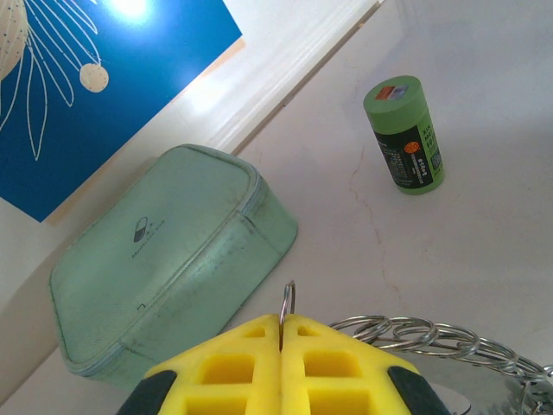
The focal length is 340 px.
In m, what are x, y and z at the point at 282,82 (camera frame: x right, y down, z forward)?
(0.010, -0.232, 0.634)

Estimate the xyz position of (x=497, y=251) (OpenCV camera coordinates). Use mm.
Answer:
(176, 35, 268)

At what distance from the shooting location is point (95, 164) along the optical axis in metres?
0.480

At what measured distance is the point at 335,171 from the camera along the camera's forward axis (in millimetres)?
427

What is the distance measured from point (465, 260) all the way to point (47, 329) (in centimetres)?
56.2

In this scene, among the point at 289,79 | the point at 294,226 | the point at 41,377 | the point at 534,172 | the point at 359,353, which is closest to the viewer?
the point at 359,353

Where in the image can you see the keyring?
(432, 333)

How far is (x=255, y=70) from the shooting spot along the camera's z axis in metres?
0.593

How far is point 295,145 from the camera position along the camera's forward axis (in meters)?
0.510

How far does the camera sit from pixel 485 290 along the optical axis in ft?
0.835

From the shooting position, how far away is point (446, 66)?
45.3 cm

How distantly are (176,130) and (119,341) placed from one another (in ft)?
1.131

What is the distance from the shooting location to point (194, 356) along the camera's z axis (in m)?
0.070

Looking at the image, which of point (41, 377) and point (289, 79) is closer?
point (41, 377)

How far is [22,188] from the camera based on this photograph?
1.426 feet

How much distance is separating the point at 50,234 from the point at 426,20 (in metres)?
0.667

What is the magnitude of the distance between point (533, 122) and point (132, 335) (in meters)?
0.424

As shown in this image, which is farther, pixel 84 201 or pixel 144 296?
pixel 84 201
